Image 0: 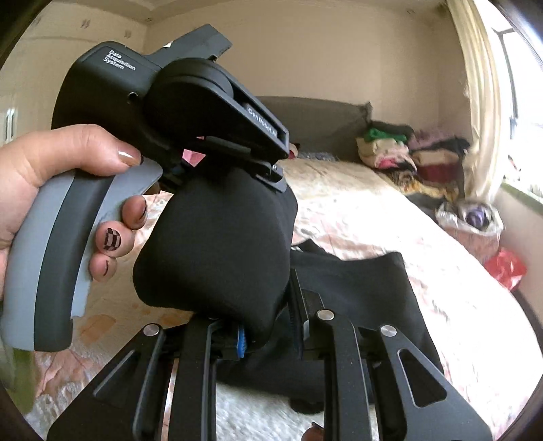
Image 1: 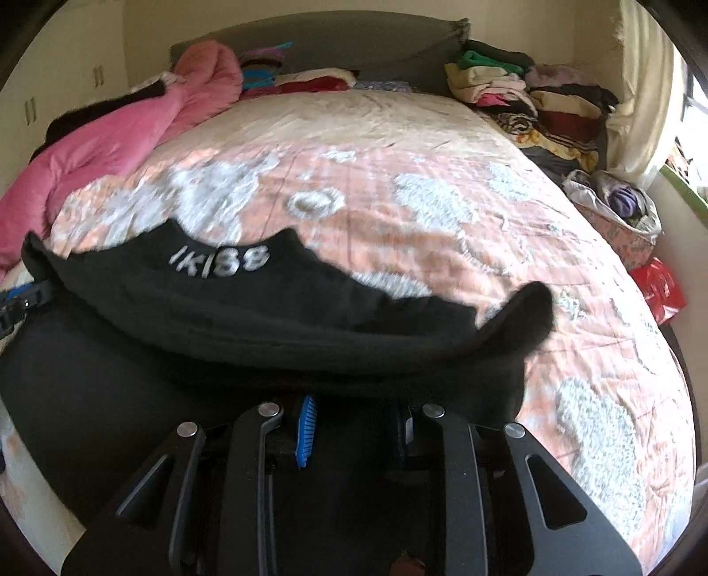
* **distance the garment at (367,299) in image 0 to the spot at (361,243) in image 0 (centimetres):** 18.7
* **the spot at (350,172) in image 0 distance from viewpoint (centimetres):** 118.2
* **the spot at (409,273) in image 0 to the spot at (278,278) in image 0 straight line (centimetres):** 29.7
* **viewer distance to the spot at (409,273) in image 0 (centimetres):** 28.2
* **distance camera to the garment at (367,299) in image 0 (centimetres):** 21.0
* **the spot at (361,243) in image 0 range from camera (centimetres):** 37.8
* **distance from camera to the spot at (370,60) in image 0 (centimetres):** 152.5
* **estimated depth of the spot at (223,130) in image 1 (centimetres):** 59.0
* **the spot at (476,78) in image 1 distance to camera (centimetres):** 89.8
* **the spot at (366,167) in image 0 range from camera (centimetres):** 143.9
